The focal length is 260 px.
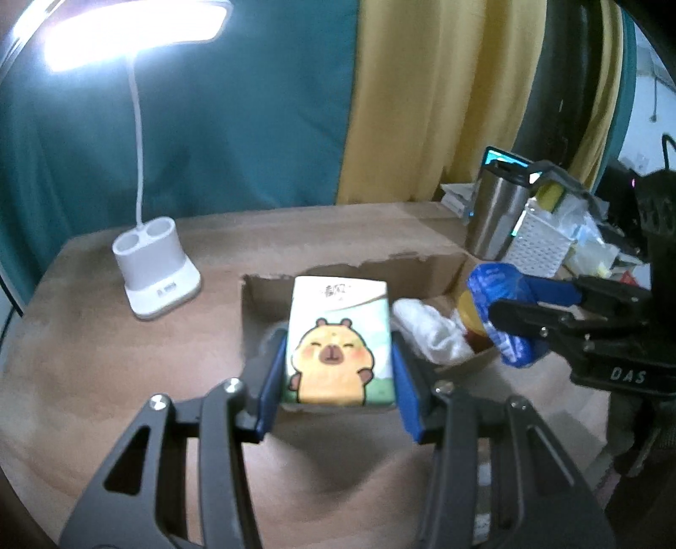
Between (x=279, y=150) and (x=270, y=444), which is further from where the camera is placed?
(x=279, y=150)

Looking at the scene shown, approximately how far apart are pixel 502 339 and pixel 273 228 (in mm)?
368

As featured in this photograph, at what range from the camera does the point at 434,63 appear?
29.8cm

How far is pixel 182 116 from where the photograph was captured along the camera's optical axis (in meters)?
0.284

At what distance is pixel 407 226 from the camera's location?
46.1 cm

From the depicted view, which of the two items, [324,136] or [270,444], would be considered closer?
[270,444]

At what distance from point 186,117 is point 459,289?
1.527 ft

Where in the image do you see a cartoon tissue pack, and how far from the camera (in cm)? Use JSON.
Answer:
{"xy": [338, 338], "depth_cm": 10.5}

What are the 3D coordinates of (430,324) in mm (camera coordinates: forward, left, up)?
(210, -79, -43)

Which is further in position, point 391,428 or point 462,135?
point 462,135

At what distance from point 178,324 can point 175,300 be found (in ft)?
0.098

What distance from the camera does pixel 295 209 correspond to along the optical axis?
472 millimetres

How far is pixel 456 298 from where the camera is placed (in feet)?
1.017

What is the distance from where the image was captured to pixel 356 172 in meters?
0.454

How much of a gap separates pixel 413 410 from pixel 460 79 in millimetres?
580

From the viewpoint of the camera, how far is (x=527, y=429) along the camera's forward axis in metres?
0.051

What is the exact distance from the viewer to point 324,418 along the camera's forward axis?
0.197 meters

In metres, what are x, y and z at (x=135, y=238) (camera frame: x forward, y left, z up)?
(0.241, 0.250, 0.043)
